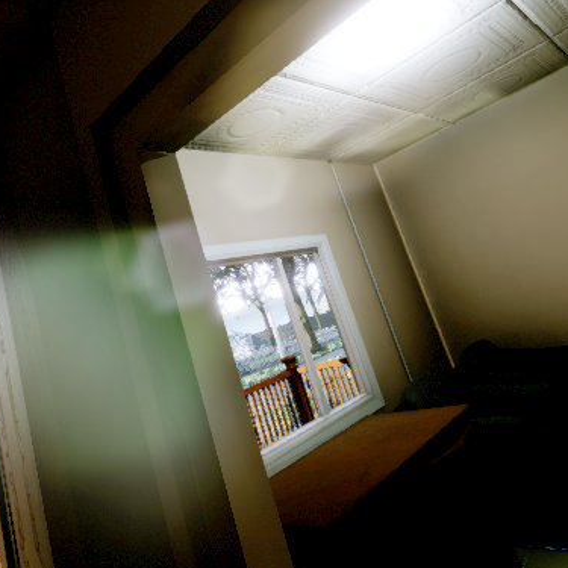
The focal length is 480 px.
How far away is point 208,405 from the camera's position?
1.33 m

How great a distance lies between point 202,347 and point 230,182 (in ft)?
7.41

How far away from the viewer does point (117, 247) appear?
1441mm

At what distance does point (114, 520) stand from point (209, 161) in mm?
2319

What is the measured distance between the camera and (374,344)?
13.7ft

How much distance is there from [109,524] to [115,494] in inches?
5.1

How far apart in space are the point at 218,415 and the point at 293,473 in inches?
54.0

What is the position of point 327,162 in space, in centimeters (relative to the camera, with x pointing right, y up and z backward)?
(39, 115, -453)

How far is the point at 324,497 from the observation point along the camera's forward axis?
2.15 metres

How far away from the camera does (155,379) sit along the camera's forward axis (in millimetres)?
1422

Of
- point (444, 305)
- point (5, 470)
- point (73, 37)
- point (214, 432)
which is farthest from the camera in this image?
point (444, 305)

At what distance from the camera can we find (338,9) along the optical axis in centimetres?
102

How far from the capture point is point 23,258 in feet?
4.14

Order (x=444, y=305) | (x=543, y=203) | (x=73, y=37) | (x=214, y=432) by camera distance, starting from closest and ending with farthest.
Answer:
1. (x=214, y=432)
2. (x=73, y=37)
3. (x=543, y=203)
4. (x=444, y=305)

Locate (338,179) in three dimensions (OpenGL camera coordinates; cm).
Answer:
(49, 100, -458)

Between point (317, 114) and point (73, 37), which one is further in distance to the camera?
point (317, 114)

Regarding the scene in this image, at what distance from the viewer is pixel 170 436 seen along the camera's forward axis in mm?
1413

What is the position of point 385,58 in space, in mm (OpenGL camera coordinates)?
(595, 1353, -2833)

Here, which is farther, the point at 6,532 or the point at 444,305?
the point at 444,305

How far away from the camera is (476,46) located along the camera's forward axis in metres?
3.09

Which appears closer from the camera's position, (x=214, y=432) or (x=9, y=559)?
(x=214, y=432)

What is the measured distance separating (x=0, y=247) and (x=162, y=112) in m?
0.58

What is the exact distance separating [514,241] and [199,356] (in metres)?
4.00
